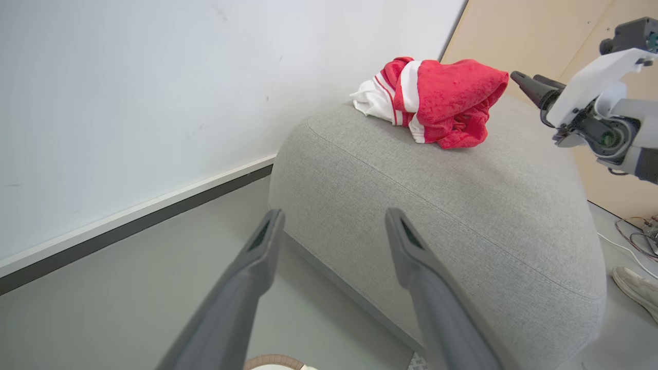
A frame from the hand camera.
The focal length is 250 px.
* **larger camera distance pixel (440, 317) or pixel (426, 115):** Pixel (426, 115).
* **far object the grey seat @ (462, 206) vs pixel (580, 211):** Pixel (580, 211).
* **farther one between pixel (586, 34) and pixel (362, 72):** Pixel (586, 34).
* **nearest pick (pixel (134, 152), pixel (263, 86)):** Pixel (134, 152).
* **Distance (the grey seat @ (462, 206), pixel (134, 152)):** 569mm.
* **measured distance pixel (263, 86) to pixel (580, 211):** 679mm.
